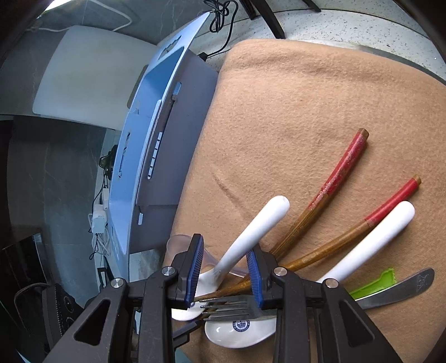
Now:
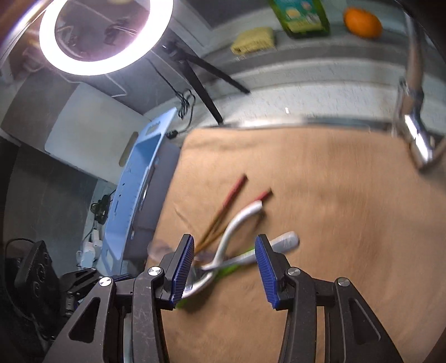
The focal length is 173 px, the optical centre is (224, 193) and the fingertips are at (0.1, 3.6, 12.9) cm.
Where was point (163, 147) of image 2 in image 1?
[187, 67]
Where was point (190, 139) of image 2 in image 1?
[238, 53]
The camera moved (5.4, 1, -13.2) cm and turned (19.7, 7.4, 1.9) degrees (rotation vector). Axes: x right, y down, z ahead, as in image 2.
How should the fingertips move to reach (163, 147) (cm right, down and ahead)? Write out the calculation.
Match in image 1: (187, 67)
Lens distortion: too large to triangulate
Estimated depth ≈ 30.4 cm
Right of the camera ≈ -11.5 cm
Down from the camera ≈ -8.8 cm
From the fingertips = (right, down, depth) - fingertips = (-11.5, -8.8, 30.4) - (0.1, 3.6, 12.9) = (-11.6, -12.4, 17.5) cm
If I closed now, would that point be between the fingertips? no
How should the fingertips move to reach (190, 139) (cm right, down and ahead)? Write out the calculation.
Match in image 1: (238, 53)
Lens distortion: too large to triangulate
Estimated depth ≈ 31.0 cm
Right of the camera ≈ -6.3 cm
Down from the camera ≈ -10.2 cm
From the fingertips = (right, down, depth) - fingertips = (-6.3, -10.2, 31.0) - (0.1, 3.6, 12.9) = (-6.4, -13.8, 18.1) cm
If I closed now, would that point be between the fingertips? no
